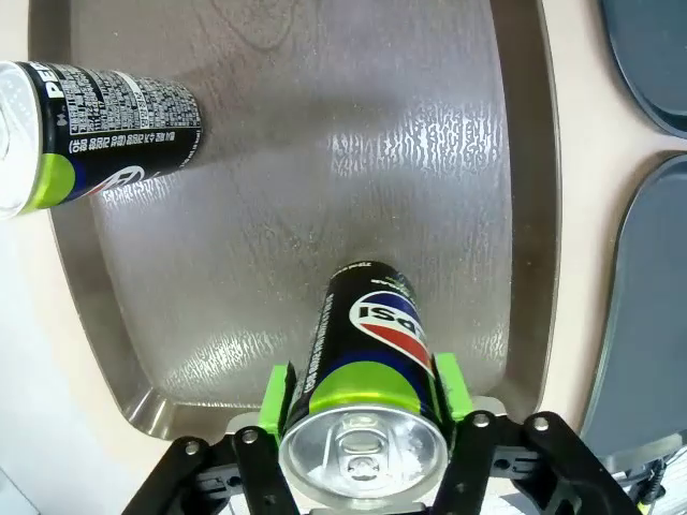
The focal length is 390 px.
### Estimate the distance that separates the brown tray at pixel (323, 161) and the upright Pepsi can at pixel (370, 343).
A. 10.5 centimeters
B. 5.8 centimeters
A. 10.5 centimeters

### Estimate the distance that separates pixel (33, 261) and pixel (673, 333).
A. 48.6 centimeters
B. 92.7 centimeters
A. 48.6 centimeters

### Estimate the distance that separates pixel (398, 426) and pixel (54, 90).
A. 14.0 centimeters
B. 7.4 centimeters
A. 14.0 centimeters

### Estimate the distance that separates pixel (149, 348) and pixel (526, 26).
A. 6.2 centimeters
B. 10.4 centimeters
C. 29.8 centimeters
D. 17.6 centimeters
C. 29.8 centimeters

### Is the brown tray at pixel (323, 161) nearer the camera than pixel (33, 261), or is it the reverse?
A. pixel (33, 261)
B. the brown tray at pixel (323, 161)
B. the brown tray at pixel (323, 161)

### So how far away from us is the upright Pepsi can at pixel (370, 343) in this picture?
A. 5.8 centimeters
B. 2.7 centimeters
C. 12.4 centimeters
C. 12.4 centimeters

